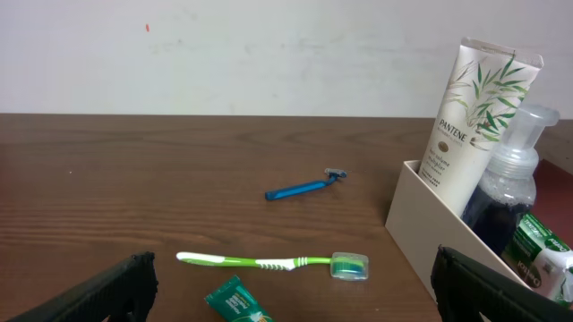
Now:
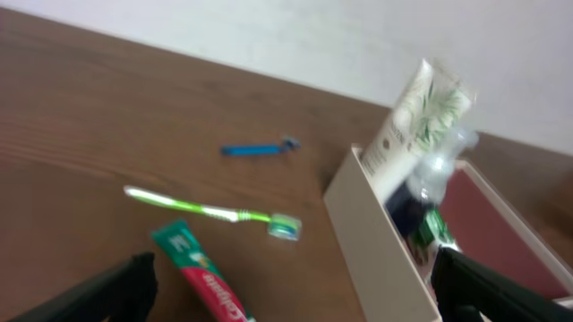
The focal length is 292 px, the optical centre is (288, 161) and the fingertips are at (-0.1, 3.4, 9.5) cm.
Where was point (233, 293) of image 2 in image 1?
out of view
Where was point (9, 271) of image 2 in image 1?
out of view
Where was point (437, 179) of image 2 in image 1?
[519, 173]
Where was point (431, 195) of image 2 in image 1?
[517, 194]
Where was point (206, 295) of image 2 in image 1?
out of view
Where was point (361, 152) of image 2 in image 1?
[416, 164]
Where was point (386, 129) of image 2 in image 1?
[438, 131]
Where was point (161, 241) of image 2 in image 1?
[216, 304]
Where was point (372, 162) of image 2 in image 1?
[433, 170]
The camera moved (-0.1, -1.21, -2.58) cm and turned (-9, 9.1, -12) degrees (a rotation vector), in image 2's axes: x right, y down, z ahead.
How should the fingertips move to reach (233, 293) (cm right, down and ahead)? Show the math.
Match in image 1: out of view, so can't triangulate
Depth by eye ≈ 25.1 cm
Right of the camera ≈ -4.8 cm
Down from the camera ≈ 11.5 cm
Offset = (right, down, depth) - fingertips = (-4.8, 11.5, 25.1) - (-0.1, 3.4, 9.5) = (-4.7, 8.1, 15.6) cm
Would closing now pinch that exact spot? no
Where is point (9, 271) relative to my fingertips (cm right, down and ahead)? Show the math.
Match in image 1: out of view, so can't triangulate
Depth by eye ≈ 22.8 cm
Right of the camera ≈ -22.1 cm
Down from the camera ≈ 8.7 cm
Offset = (right, down, depth) - fingertips = (-22.1, 8.7, 22.8) - (-0.1, 3.4, 9.5) = (-22.0, 5.3, 13.3) cm
Would closing now pinch that exact spot? no
